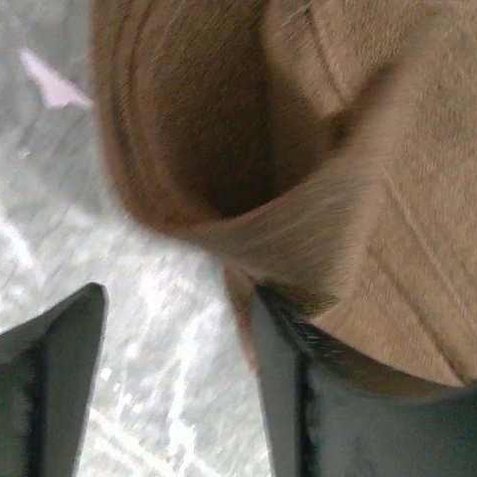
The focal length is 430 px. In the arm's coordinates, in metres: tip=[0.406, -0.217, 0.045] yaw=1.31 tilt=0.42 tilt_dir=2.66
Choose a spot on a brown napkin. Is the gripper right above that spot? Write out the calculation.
Brown napkin: pixel (339, 143)
Going straight down, the gripper lands at: (171, 247)
Offset right in the image ≈ 0.058 m
Offset up in the image ≈ 0.047 m
Image right, in the arm's axes = (cos(yaw), sin(yaw)) = (cos(1.31), sin(1.31)) = (0.258, 0.966)
Image up, in the arm's axes = (-sin(yaw), cos(yaw)) = (-0.966, 0.258)
Move = offset right × image right + offset up × image up = 0.058 × (0.258, 0.966) + 0.047 × (-0.966, 0.258) = (-0.030, 0.068) m
Target = tip + move = (0.406, -0.217) + (-0.030, 0.068) = (0.376, -0.149) m
Distance to move = √((-0.030)² + 0.068²) = 0.074 m
Lined up (within 0.02 m)? 0.074 ≥ 0.02, so no
